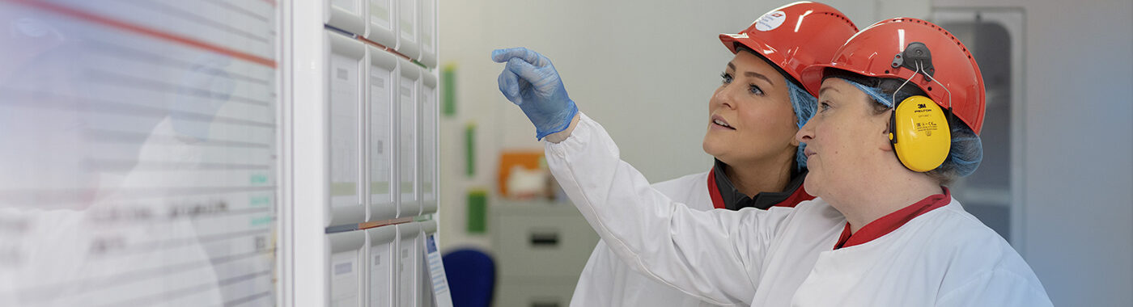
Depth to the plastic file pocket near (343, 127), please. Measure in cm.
The depth of the plastic file pocket near (343, 127) is 163.1 centimetres.
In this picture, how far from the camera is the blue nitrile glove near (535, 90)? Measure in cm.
Looking through the camera, the blue nitrile glove near (535, 90) is about 179.4 centimetres away.
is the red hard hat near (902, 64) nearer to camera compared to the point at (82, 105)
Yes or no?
No.
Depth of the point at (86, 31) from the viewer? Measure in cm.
From where the picture was taken, the point at (86, 31) is about 117.4 centimetres away.
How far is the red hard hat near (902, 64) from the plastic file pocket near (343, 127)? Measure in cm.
Measured in 3D, the distance from the red hard hat near (902, 64) to the plastic file pocket near (343, 127) is 92.1 centimetres.
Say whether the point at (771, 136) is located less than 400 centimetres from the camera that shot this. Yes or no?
Yes.
